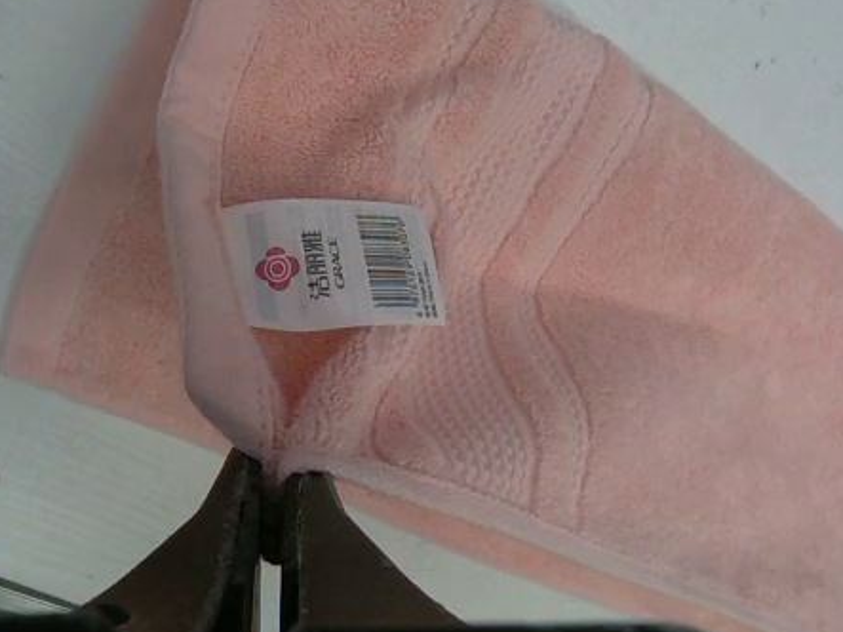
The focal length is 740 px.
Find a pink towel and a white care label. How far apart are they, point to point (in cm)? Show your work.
Pink towel: at (659, 415), depth ≈ 27.9 cm
White care label: at (320, 263), depth ≈ 18.2 cm
Offset across the image ≈ 13.6 cm
Depth offset = 27.9 − 18.2 = 9.7 cm
Straight-line distance = √(offset across the image² + depth offset²) = √(13.6² + 9.7²) = 16.7 cm
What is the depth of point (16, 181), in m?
0.201
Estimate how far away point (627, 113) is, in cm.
23.9
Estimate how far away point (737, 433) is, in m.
0.301
